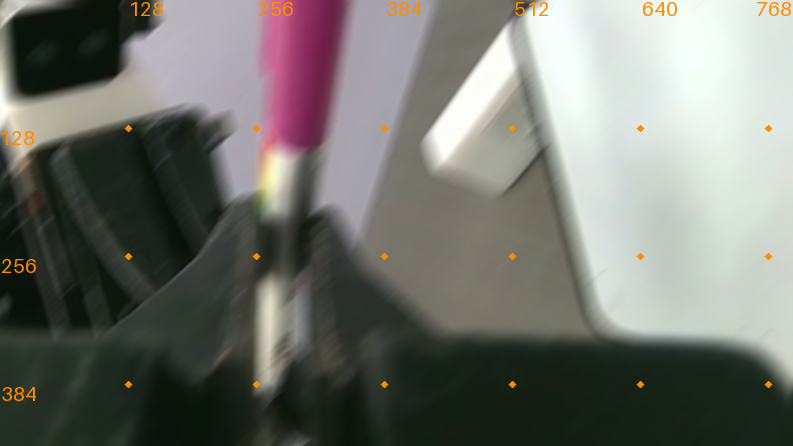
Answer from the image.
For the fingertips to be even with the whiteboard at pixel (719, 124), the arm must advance 115 mm.
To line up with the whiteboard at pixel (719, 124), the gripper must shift right.
